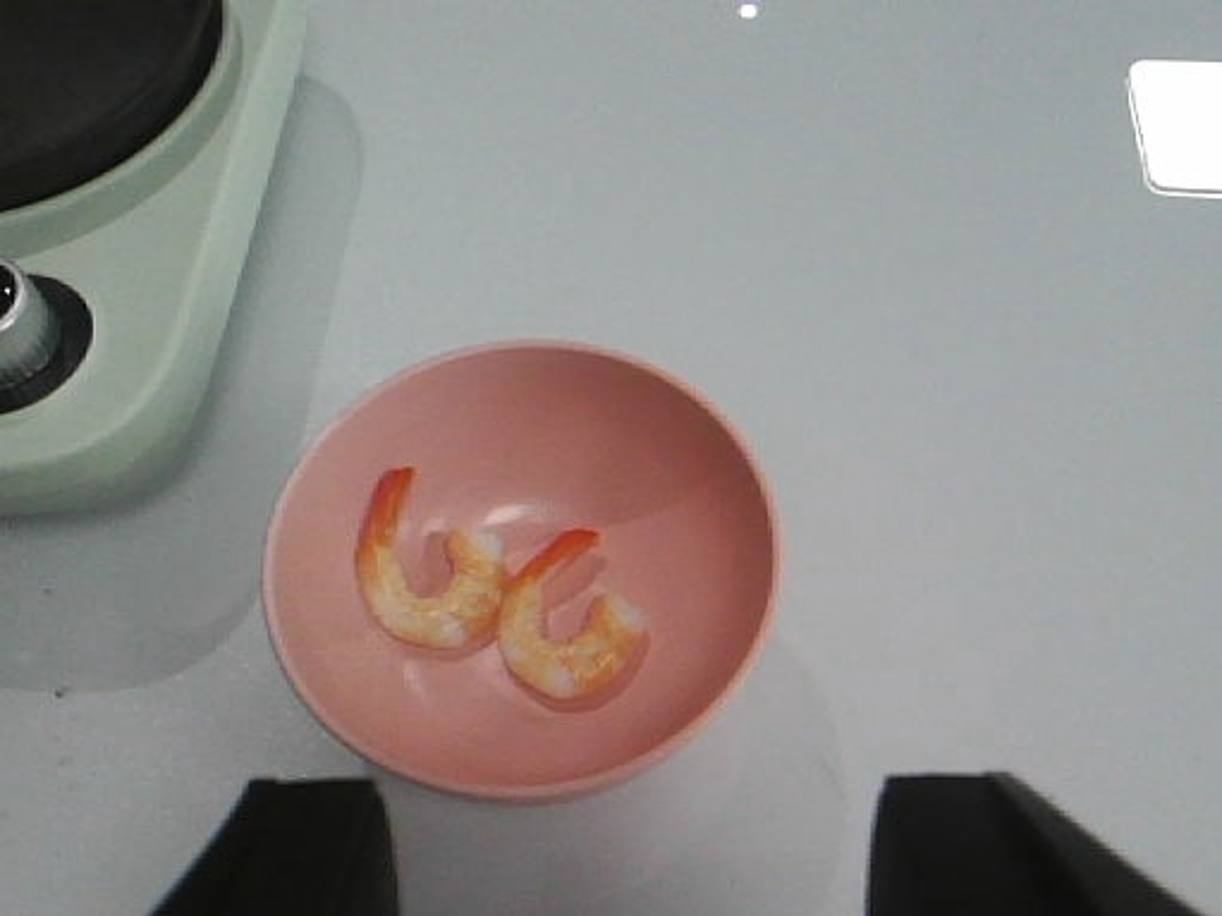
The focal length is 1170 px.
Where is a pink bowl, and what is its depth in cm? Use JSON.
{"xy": [529, 441], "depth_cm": 35.3}
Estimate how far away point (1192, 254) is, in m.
0.426
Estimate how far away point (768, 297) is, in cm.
42.2
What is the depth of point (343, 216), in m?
0.446
